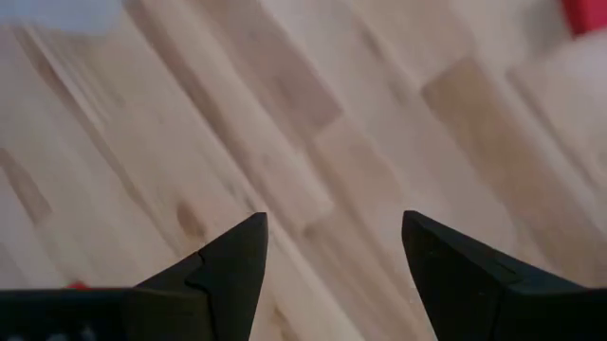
the red block located at [591, 17] sideways distance from gripper	right by 13.5 centimetres
vertical gripper jog to the red block located at [591, 17] in wrist frame	up by 7.5 centimetres
fingertip advance needed to reach the red block located at [591, 17]	8.0 centimetres
